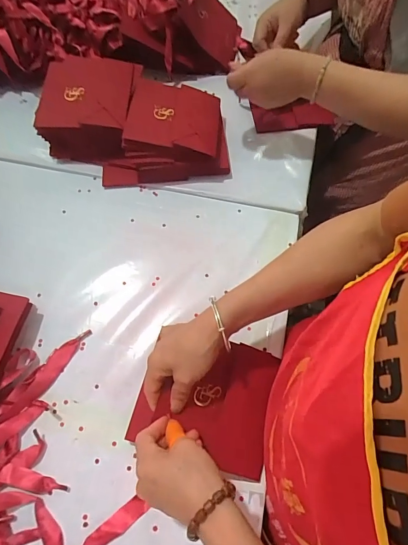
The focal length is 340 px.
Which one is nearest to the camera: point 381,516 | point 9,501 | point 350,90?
point 381,516

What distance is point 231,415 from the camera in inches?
15.21

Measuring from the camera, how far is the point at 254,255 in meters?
0.51

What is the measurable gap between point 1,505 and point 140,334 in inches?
9.17

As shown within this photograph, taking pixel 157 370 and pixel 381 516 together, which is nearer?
pixel 381 516

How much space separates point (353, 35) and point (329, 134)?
6.17 inches

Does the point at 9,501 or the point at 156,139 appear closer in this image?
the point at 9,501

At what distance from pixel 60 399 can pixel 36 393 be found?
31 mm

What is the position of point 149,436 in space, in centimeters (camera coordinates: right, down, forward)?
(-5.3, 16.0, 33.4)

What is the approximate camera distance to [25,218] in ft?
1.74

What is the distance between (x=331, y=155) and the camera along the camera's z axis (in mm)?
658

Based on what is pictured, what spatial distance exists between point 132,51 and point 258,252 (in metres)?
0.44

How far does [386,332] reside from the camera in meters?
0.18

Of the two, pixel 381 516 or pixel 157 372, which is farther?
pixel 157 372

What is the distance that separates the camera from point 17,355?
1.453 feet

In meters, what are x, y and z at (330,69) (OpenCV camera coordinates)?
(0.166, -0.265, 0.448)

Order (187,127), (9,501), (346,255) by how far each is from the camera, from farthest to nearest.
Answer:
1. (187,127)
2. (9,501)
3. (346,255)

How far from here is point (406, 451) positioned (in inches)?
5.79

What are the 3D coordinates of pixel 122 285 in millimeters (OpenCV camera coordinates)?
(-117, 18, 493)

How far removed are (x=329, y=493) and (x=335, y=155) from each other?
59.6 cm

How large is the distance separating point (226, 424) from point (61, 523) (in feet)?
0.69

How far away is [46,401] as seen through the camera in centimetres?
42.7

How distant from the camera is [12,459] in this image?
400mm
